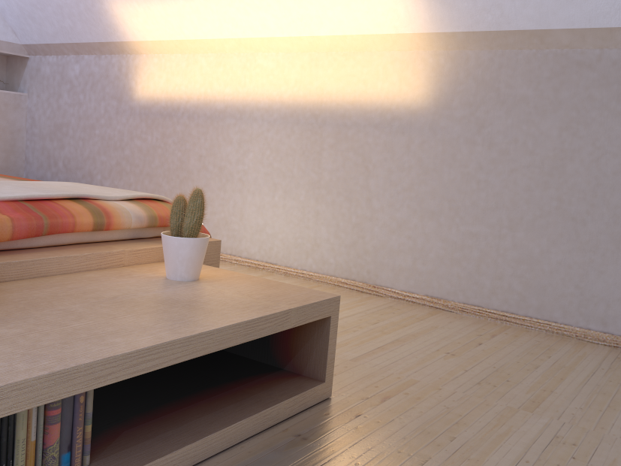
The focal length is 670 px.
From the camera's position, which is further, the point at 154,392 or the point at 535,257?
the point at 535,257

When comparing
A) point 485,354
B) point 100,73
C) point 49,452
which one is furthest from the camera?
point 100,73

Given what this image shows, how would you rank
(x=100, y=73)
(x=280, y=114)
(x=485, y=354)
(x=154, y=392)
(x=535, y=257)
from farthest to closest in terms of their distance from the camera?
(x=100, y=73)
(x=280, y=114)
(x=535, y=257)
(x=485, y=354)
(x=154, y=392)

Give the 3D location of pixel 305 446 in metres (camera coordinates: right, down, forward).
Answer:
(-0.01, 0.52, 1.64)

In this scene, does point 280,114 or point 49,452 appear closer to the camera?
point 49,452

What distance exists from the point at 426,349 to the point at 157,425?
1284 mm

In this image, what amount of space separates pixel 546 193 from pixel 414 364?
3.61 feet

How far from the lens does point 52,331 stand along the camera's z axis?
53.6 inches

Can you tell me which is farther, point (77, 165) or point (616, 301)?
point (77, 165)

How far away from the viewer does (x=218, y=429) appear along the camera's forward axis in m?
1.56

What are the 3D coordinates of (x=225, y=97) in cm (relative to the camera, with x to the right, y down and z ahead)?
(-50, -81, 393)

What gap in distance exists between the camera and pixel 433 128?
3227mm

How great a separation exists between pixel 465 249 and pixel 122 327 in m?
2.09

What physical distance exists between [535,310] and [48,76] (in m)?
3.77

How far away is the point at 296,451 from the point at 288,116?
239 cm

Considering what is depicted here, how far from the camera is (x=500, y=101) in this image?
3043 mm

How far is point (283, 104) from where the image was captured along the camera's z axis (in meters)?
3.70

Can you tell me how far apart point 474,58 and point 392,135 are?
541 millimetres

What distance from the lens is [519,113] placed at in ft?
9.84

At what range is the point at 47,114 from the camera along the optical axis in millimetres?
4869

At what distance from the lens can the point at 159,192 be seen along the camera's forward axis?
14.0 ft

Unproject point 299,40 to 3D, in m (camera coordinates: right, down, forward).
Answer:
(-0.06, -1.04, 3.56)

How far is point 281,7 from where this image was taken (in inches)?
136
